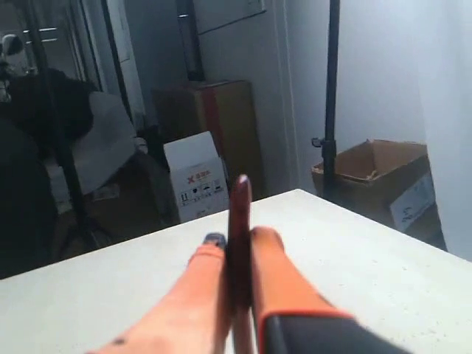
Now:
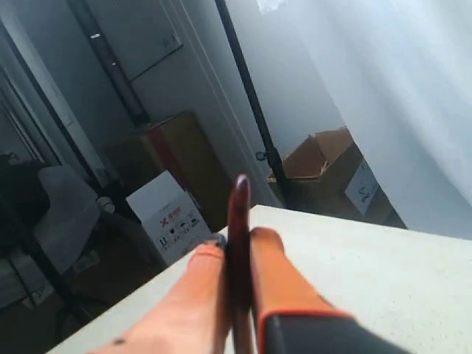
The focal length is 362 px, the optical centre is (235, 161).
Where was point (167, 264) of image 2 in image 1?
[180, 220]
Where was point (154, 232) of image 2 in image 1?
[179, 185]
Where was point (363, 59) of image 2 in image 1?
[467, 75]
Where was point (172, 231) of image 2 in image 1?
[194, 191]
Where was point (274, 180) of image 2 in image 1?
[320, 171]
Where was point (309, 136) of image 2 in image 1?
[367, 140]
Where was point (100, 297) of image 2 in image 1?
[110, 228]
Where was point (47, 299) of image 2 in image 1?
[63, 213]
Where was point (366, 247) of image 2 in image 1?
[414, 263]
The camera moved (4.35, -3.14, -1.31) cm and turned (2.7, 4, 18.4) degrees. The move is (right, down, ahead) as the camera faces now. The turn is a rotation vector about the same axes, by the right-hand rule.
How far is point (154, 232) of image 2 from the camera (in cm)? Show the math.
In image 1: (179, 185)
Lens distortion: small
With the camera's turn undone = (179, 185) rotated by (-2.7, -4, -18.4) degrees = (166, 223)
Parallax in x = 166 - 154 = 12 px
Pixels from centre = 166 - 235 = -69 px
Depth = (focal length * move right - pixels from centre * move ahead) / parallax = (362 * 4.35 - (-69) * (-1.31)) / 12 = (1574.7 - 90.39) / 12 = 1484.31 / 12 = 123.7 cm
